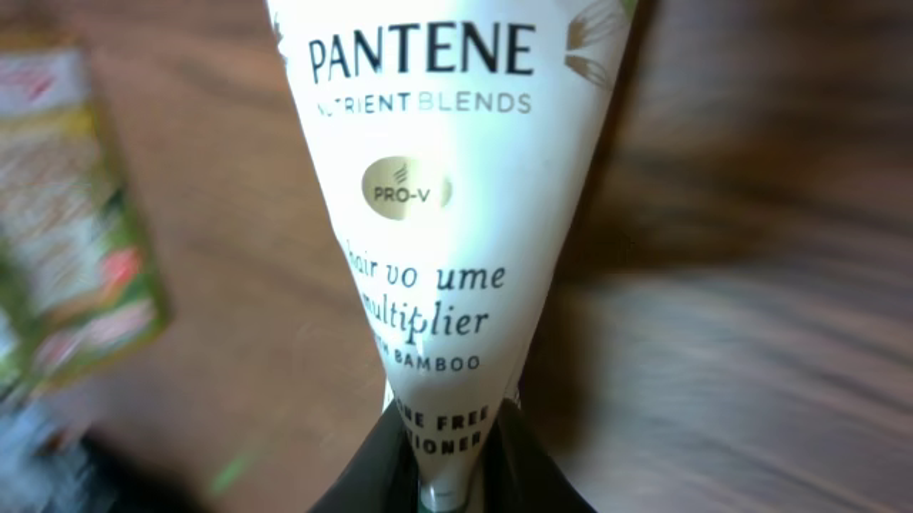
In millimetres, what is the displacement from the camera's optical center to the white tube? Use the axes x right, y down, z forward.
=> (0, -21, 60)
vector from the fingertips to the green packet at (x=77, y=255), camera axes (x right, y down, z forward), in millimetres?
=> (-151, -34, 90)
